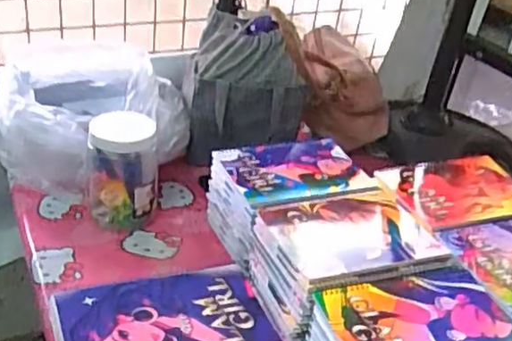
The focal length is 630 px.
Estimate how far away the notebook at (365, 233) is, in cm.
79.8
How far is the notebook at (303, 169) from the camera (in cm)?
92.9
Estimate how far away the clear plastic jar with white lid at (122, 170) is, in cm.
94.3
